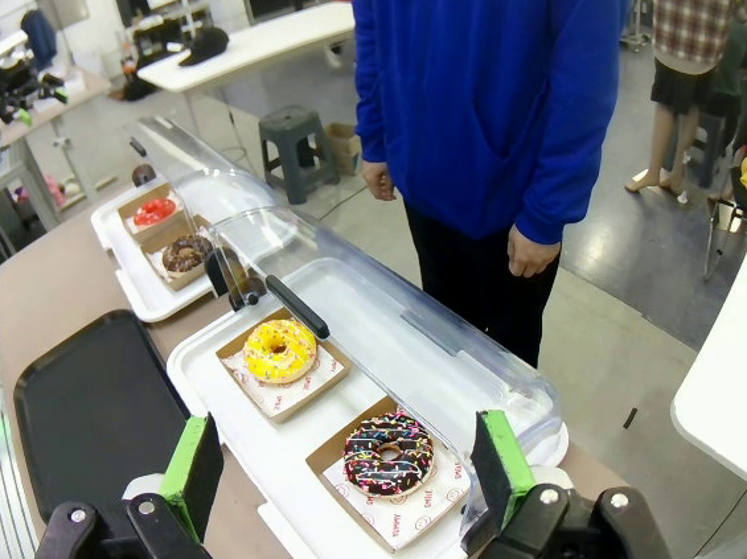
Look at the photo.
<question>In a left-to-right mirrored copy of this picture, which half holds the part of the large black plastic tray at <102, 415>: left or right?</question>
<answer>right</answer>
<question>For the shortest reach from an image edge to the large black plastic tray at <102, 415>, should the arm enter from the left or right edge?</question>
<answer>left</answer>
